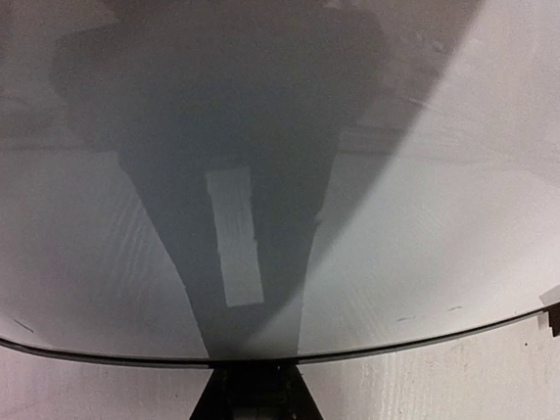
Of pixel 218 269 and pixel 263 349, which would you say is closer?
pixel 218 269

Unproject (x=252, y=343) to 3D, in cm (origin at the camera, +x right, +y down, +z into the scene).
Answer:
(-0.7, 3.7, 8.8)

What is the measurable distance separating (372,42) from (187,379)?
0.348 feet

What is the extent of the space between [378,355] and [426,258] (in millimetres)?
63

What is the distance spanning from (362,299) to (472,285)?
3.5 centimetres

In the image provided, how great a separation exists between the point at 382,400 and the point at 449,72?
0.379ft

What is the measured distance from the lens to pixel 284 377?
0.08 meters

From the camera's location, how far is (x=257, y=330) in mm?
81

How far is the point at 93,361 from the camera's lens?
92mm

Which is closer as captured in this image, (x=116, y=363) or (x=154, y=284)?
(x=154, y=284)

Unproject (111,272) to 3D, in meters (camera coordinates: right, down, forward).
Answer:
(-0.033, 0.013, 0.060)

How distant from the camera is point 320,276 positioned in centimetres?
6.6

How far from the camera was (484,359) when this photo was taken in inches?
4.78

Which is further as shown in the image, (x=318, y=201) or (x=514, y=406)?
(x=514, y=406)

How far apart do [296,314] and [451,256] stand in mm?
39

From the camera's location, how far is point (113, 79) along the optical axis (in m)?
0.04

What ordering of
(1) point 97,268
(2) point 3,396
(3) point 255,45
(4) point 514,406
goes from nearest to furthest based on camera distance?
(3) point 255,45, (1) point 97,268, (2) point 3,396, (4) point 514,406

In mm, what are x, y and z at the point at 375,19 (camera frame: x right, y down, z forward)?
(11, -22, 33)

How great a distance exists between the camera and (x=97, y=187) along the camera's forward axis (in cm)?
4.6

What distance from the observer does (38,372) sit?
85mm

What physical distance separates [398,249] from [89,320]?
0.250 feet

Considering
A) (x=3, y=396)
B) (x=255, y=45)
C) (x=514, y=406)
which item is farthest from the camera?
(x=514, y=406)

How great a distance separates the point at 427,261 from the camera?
2.68 inches
